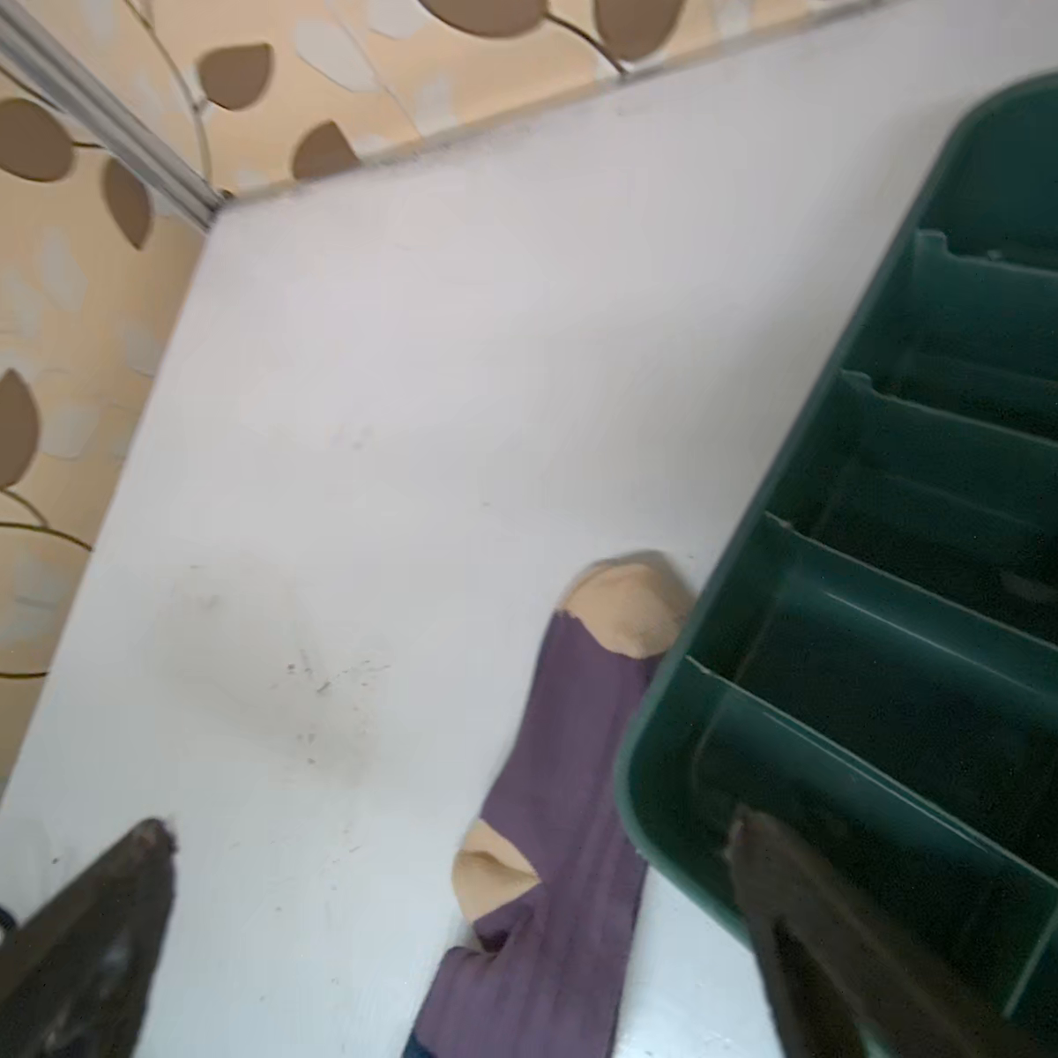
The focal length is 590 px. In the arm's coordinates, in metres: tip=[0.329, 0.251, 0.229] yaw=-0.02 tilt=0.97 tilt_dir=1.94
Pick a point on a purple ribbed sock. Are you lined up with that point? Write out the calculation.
Purple ribbed sock: at (522, 997)
Where the gripper would land if lowered vertically: (652, 815)
Error right in the picture ~ -0.078 m
Error up in the picture ~ -0.073 m
Picture right, in the arm's axes = (cos(yaw), sin(yaw)) = (cos(-0.02), sin(-0.02)) = (1.000, -0.020)
Picture up, in the arm's axes = (-sin(yaw), cos(yaw)) = (0.020, 1.000)
Move = error right * picture right + error up * picture up = -0.078 * (1.000, -0.020) + (-0.073) * (0.020, 1.000) = (-0.079, -0.071) m
New position = tip + move = (0.329, 0.251) + (-0.079, -0.071) = (0.250, 0.180) m
Distance to move = sqrt((-0.079)**2 + (-0.071)**2) = 0.106 m
Lined up (within 0.02 m)? 0.106 >= 0.02, so no
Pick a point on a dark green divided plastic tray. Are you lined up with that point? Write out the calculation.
Dark green divided plastic tray: at (993, 592)
Where the gripper would land if lowered vertically: (652, 815)
Error right in the picture ~ 0.133 m
Error up in the picture ~ 0.077 m
Picture right, in the arm's axes = (cos(yaw), sin(yaw)) = (cos(-0.02), sin(-0.02)) = (1.000, -0.020)
Picture up, in the arm's axes = (-sin(yaw), cos(yaw)) = (0.020, 1.000)
Move = error right * picture right + error up * picture up = 0.133 * (1.000, -0.020) + 0.077 * (0.020, 1.000) = (0.135, 0.074) m
New position = tip + move = (0.329, 0.251) + (0.135, 0.074) = (0.464, 0.325) m
Distance to move = sqrt(0.135**2 + 0.074**2) = 0.154 m
Lined up (within 0.02 m)? 0.154 >= 0.02, so no
